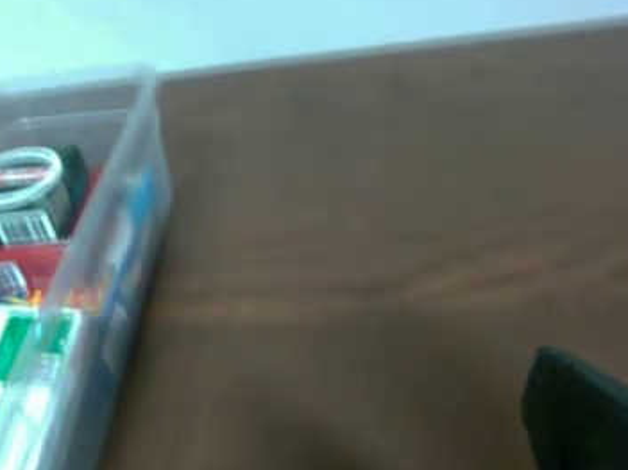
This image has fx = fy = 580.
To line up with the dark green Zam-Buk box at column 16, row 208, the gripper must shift left.
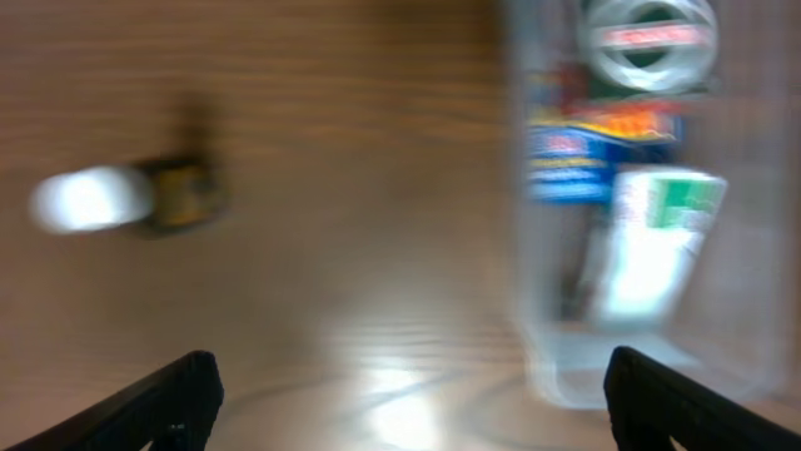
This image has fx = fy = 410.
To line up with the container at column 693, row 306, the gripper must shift right.
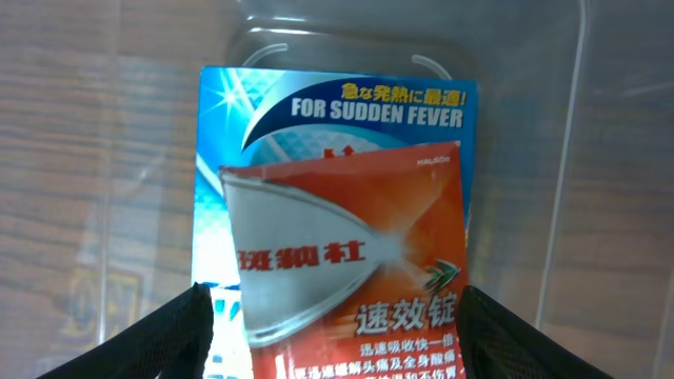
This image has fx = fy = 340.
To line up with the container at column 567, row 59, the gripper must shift right.
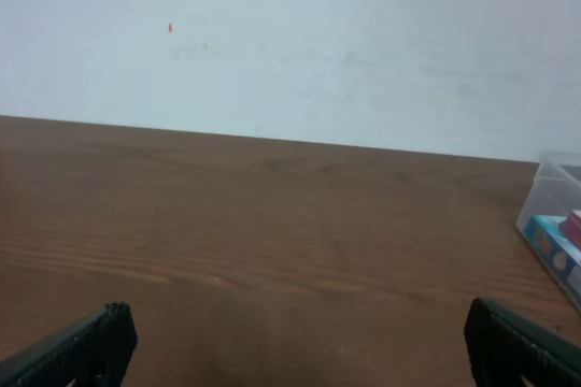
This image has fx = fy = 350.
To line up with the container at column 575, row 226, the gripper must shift right.
